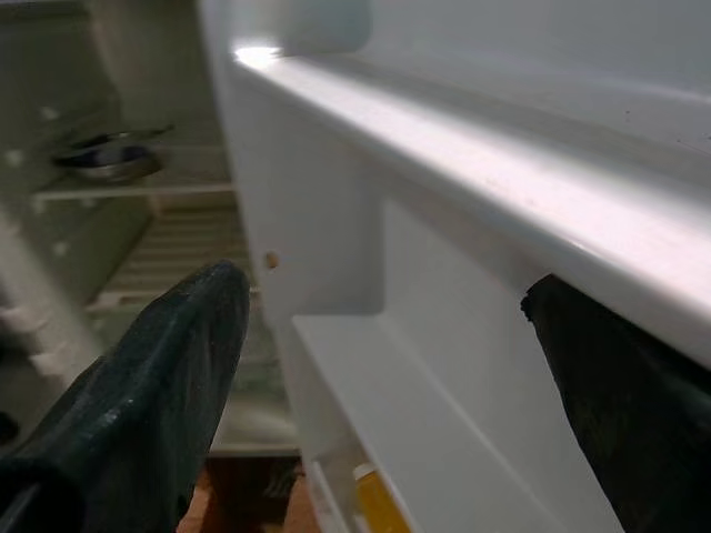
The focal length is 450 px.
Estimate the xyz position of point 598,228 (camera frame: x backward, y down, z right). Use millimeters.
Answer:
(-79, -6, 43)

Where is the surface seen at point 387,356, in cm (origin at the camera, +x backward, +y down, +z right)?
(-32.8, 7.1, 2.5)

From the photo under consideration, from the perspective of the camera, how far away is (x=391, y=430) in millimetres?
275

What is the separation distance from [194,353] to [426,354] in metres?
0.26

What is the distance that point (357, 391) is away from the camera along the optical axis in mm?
304

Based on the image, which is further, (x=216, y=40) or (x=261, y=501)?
(x=261, y=501)

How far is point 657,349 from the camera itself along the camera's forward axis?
0.07m

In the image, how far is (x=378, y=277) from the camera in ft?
1.14

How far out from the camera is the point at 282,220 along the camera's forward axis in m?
0.32

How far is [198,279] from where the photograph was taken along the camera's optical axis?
8.5 cm

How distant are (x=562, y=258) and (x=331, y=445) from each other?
0.44 m

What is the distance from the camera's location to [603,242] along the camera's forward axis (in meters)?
0.08

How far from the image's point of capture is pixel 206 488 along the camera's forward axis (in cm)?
76.2

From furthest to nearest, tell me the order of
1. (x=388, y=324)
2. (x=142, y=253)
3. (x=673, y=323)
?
(x=142, y=253) → (x=388, y=324) → (x=673, y=323)

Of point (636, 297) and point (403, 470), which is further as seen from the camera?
point (403, 470)

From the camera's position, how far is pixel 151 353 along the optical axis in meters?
0.06

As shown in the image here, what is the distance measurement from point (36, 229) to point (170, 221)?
10.61 inches

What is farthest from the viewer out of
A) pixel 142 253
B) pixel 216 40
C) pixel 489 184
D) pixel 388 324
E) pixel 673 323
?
pixel 142 253

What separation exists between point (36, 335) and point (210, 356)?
2.111 ft

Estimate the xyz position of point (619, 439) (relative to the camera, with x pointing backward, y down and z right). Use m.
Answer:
(-0.070, 0.028, 0.042)

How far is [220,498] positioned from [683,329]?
2.906ft

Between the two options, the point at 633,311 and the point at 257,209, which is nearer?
the point at 633,311

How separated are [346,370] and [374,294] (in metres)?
0.07
